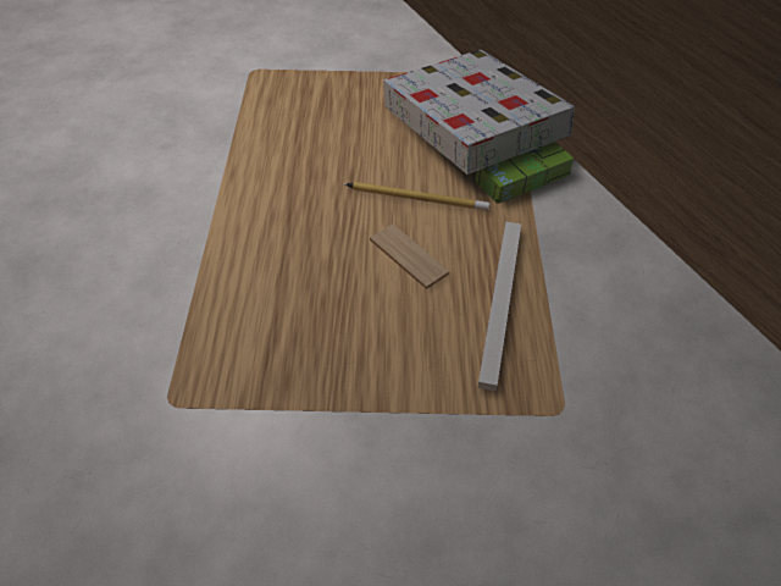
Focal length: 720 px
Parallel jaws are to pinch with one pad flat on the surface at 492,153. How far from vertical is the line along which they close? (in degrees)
about 82 deg
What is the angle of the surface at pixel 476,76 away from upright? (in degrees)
about 82 deg
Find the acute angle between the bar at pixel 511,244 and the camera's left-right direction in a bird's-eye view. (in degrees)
about 77 deg
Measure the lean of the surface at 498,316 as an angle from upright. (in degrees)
about 90 deg
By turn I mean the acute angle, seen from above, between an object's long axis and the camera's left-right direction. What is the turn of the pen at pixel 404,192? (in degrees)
about 12 deg
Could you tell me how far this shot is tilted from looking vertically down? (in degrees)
about 40 deg
